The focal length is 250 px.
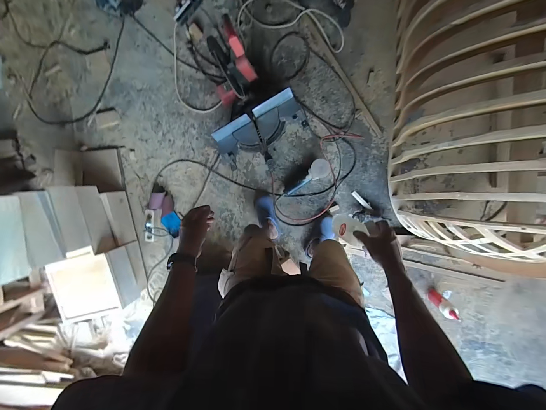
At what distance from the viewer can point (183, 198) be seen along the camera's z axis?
142.1cm

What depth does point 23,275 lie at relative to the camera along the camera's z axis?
87.4 cm

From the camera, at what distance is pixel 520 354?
1.240 meters

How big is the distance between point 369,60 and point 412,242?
94.6 cm

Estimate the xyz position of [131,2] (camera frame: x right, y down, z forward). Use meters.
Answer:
(-0.725, -1.032, 1.255)

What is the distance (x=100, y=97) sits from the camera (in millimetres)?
1395

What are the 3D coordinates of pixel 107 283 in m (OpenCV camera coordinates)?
(-0.889, 0.422, 1.322)

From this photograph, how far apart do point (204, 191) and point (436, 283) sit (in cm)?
135.0

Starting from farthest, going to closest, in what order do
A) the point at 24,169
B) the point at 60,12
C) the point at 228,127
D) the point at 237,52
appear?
the point at 24,169 > the point at 60,12 > the point at 228,127 > the point at 237,52

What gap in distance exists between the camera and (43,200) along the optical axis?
3.246ft

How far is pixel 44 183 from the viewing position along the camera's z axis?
1447mm

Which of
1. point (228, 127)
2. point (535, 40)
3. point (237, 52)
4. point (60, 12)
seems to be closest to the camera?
point (535, 40)

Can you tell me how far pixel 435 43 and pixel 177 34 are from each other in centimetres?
122.0

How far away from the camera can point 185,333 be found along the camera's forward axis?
450 millimetres

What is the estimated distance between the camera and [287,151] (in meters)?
1.336

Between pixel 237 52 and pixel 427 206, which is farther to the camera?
pixel 427 206

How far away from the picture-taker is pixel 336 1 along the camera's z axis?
44.46 inches

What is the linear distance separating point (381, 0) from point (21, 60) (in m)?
1.921

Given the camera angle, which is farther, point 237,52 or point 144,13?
point 144,13

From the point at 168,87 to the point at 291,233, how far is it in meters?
1.066

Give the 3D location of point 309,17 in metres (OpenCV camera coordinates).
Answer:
(0.183, -0.927, 1.216)

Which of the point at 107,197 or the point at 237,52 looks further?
the point at 107,197

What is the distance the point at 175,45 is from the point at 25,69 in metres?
0.864
